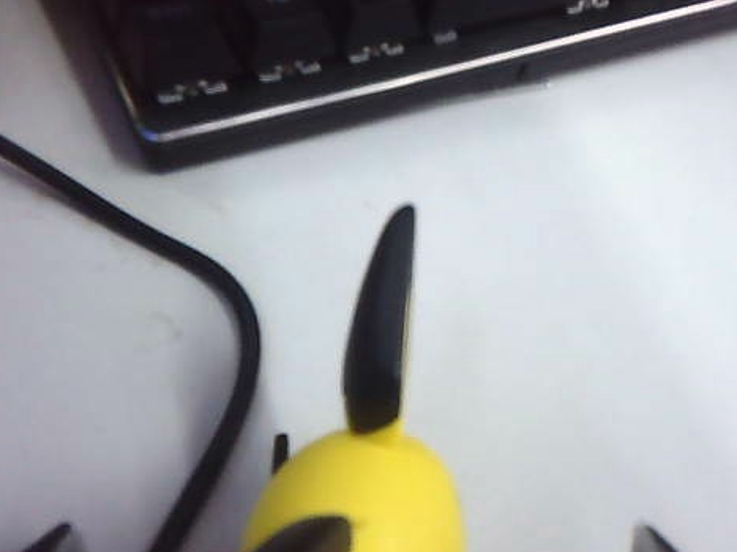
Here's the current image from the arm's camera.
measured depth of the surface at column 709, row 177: 0.20m
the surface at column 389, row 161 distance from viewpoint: 0.19m
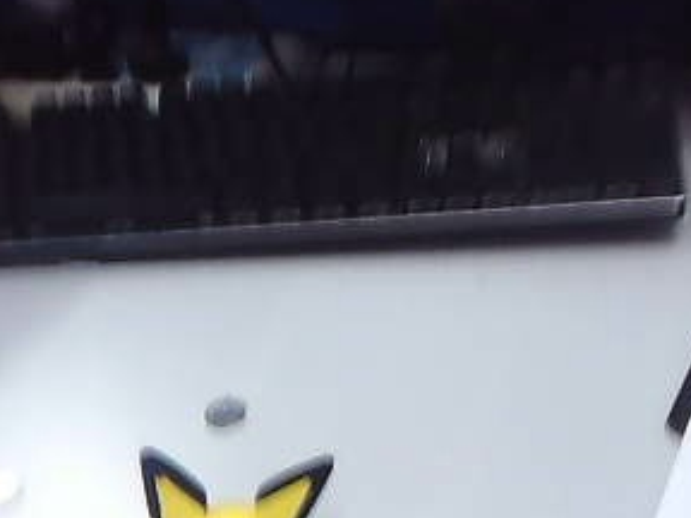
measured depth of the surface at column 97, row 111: 0.67m
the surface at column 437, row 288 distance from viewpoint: 0.54m
